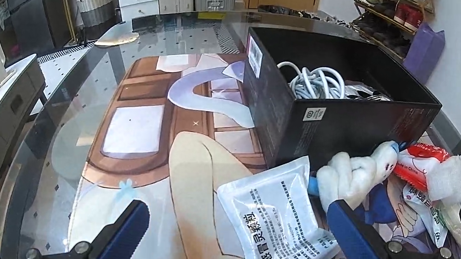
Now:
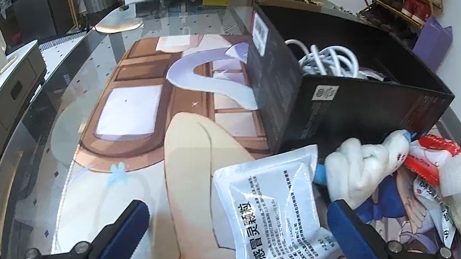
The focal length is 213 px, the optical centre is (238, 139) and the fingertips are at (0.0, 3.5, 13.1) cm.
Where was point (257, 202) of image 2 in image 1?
[259, 212]
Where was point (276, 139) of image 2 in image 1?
[272, 155]
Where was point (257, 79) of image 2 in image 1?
[253, 99]
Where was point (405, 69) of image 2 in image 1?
[394, 82]
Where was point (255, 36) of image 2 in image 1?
[250, 58]
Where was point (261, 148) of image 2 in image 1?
[259, 164]
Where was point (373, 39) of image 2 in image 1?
[363, 54]
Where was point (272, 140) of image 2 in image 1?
[268, 156]
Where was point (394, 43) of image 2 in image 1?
[384, 56]
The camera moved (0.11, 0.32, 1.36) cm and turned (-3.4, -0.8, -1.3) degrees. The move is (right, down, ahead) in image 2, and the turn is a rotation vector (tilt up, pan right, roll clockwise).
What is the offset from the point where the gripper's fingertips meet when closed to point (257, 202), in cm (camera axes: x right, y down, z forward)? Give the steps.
In image 1: (259, 212)
Lens distortion: small
Without the rotation = (259, 212) rotated by (3.4, 0.8, 1.3) degrees = (260, 199)
Parallax in x = 260 - 257 = 3 px, too small to triangulate
Estimated depth ~ 11.9 cm
Right of the camera ~ 1.0 cm
Down from the camera ~ 3.7 cm
From the fingertips = (right, down, depth) - fingertips = (1.0, 3.7, 11.9) - (0.0, 3.5, 13.1) = (1.0, 0.2, -1.2) cm
Would the fingertips close on that exact spot? yes
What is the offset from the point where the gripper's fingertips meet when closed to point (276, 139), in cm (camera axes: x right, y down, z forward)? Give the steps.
In image 1: (272, 155)
Lens distortion: small
Without the rotation = (272, 155) rotated by (3.4, 0.8, 1.3) degrees = (275, 143)
Parallax in y = 143 - 139 = 4 px, too small to triangulate
Estimated depth ~ 13.7 cm
Right of the camera = (x - centre x) * depth / focal length = (276 - 238) * 13.7 / 213 = 2.4 cm
Down from the camera = (y - centre y) * depth / focal length = (139 - 139) * 13.7 / 213 = 0.0 cm
From the fingertips = (right, down, depth) - fingertips = (2.4, 0.0, 13.7) - (0.0, 3.5, 13.1) = (2.4, -3.5, 0.6) cm
Would the fingertips close on that exact spot? no
